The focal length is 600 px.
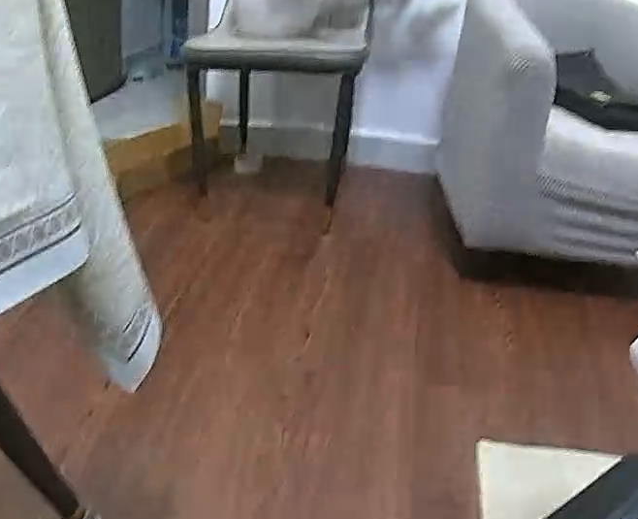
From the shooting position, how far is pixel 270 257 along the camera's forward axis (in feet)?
4.266

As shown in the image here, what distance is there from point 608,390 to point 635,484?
94.7 cm

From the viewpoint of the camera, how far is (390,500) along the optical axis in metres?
0.756

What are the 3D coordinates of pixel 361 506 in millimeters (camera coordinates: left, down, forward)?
(-53, 328, 745)

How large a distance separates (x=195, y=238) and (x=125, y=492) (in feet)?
2.378

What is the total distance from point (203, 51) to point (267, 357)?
0.701m

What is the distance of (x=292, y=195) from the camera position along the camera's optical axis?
1591 millimetres

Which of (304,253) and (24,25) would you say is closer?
(24,25)

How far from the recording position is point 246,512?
2.399ft

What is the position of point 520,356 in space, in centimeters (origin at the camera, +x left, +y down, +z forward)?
(-37.0, 17.1, 104.7)

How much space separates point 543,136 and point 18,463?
98.9 cm

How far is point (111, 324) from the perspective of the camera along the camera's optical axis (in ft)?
1.582

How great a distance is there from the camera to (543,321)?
1.149m

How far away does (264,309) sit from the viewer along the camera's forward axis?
1.134 meters

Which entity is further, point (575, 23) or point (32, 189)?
point (575, 23)

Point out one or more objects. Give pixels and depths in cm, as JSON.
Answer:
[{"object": "chair", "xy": [281, 48], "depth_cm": 124.5}, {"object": "grey armchair", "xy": [591, 154], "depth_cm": 105.9}]

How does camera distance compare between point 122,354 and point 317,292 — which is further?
point 317,292

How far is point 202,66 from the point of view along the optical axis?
1.271 meters
